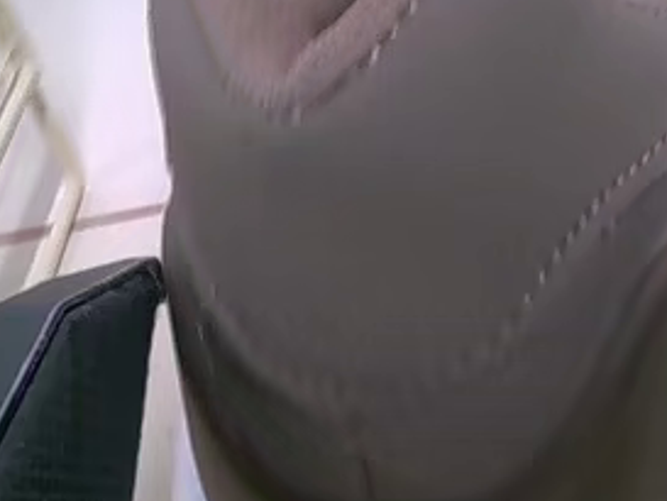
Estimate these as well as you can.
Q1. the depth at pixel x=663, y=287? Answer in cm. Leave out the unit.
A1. 7.9

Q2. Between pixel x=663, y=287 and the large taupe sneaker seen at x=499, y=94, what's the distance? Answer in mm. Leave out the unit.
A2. 21

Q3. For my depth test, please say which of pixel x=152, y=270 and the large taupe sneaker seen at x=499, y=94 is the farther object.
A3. pixel x=152, y=270

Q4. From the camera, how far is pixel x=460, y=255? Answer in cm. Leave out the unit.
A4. 7.6

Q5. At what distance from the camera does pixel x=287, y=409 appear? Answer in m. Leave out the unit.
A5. 0.080

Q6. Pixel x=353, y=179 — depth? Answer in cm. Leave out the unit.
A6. 7.9

